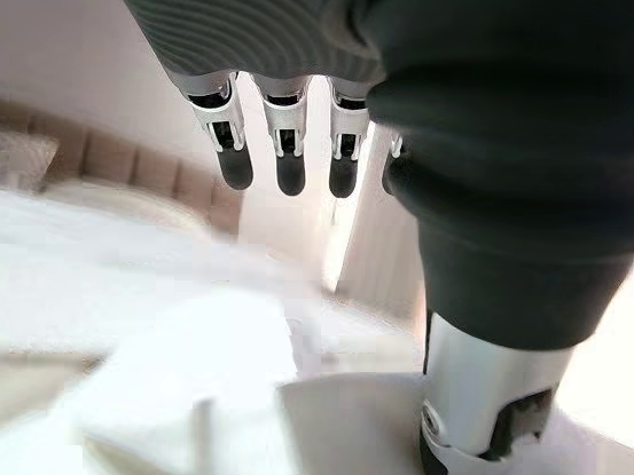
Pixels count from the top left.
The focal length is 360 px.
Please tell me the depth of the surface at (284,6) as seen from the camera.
6.6 cm from the camera.
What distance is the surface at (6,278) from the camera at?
The depth is 27.2 cm.
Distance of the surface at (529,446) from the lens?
Close to 7.1 cm.
